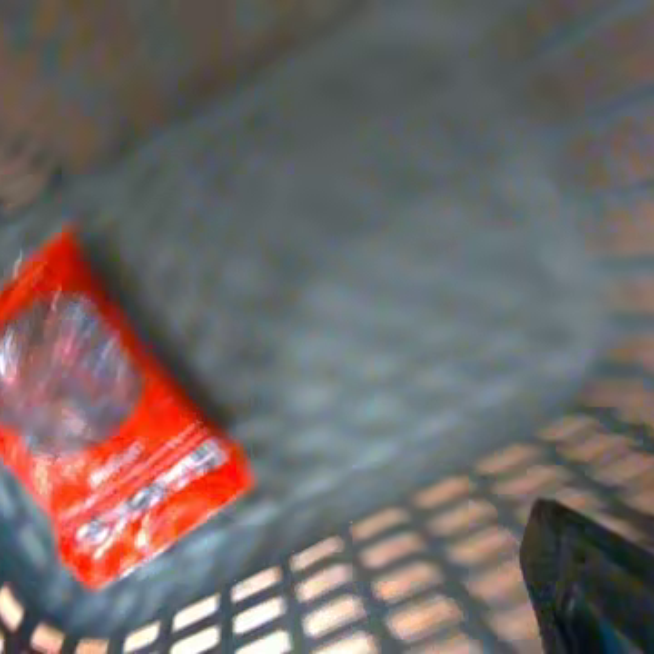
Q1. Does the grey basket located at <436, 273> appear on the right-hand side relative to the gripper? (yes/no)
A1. yes

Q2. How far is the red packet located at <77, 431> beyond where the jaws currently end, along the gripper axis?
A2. roughly 0.181 m

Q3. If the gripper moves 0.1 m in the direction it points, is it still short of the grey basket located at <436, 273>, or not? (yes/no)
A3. yes

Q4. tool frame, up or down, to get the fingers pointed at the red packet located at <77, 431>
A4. down

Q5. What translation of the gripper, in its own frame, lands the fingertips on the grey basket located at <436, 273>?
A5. 0.102 m to the right; 0.036 m down; 0.215 m forward

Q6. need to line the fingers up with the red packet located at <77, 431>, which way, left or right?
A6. left

